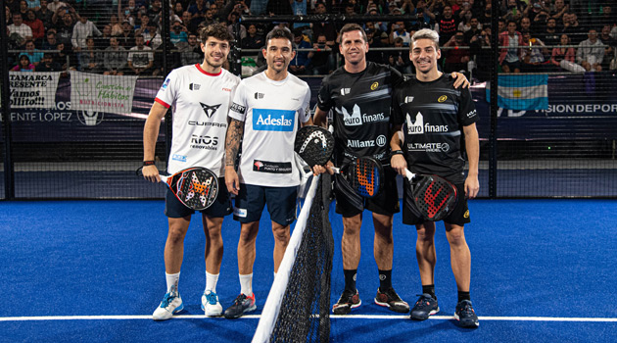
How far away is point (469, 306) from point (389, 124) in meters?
1.43

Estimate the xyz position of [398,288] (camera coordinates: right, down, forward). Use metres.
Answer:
(0.74, 0.97, 5.00)

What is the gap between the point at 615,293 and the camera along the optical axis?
478cm

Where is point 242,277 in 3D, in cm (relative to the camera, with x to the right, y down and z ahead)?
(-49, 79, 450)

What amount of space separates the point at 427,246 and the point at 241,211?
54.8 inches

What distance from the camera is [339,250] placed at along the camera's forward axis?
6.38 m

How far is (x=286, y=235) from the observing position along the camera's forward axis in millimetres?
4547

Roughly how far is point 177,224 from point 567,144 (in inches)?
375

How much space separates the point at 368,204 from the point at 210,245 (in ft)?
4.04

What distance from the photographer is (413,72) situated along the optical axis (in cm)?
1181

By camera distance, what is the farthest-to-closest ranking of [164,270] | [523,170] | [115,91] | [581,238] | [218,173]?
[523,170] → [115,91] → [581,238] → [164,270] → [218,173]

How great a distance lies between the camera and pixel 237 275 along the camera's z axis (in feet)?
17.6

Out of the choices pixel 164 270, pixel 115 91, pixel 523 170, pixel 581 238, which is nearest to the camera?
pixel 164 270

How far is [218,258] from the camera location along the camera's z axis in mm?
4516

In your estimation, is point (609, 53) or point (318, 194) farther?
point (609, 53)

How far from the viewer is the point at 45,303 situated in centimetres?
464

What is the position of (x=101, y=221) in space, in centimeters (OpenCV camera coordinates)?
(-263, 64, 769)

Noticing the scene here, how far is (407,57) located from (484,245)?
18.9 feet

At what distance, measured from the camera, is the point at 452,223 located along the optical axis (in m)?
4.24

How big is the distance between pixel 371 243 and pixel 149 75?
18.0 ft

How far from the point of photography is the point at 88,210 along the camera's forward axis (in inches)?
334

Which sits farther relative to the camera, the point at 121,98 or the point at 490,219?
the point at 121,98

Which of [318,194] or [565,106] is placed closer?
[318,194]
